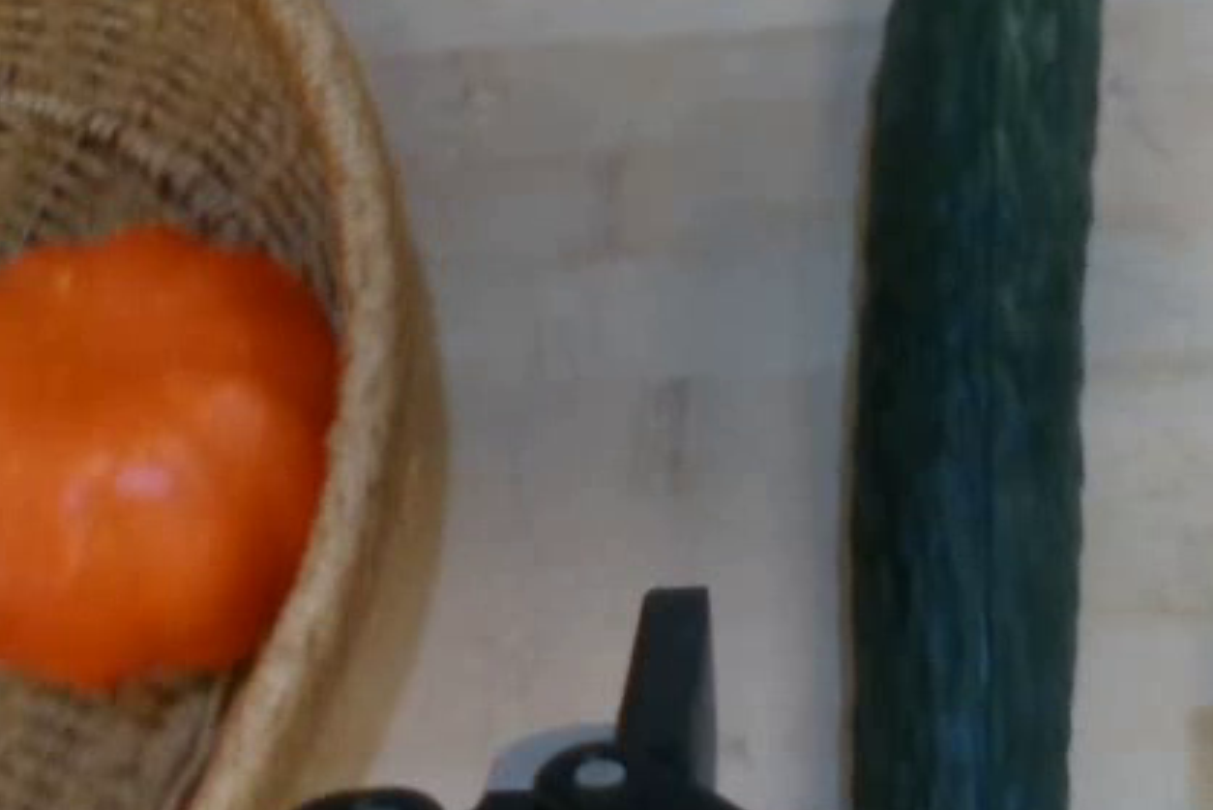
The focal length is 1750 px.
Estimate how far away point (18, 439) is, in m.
0.273
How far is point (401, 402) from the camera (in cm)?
26.8
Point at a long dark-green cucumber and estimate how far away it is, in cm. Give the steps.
Pixel: (970, 425)
Edges: (857, 364), (1080, 372)
Apparent size = √((1080 − 857)² + (372 − 364)²) = 223 px
True size ≈ 3.8 cm
Distance = focal length × true size ÷ apparent size = 1750 × 3.8 ÷ 223 = 29.8 cm
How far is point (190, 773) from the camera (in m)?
0.318
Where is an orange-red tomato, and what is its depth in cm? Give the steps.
Pixel: (103, 454)
Edges: (54, 685), (130, 227)
Apparent size = √((130 − 54)² + (685 − 227)²) = 464 px
True size ≈ 7.8 cm
Distance = focal length × true size ÷ apparent size = 1750 × 7.8 ÷ 464 = 29.4 cm
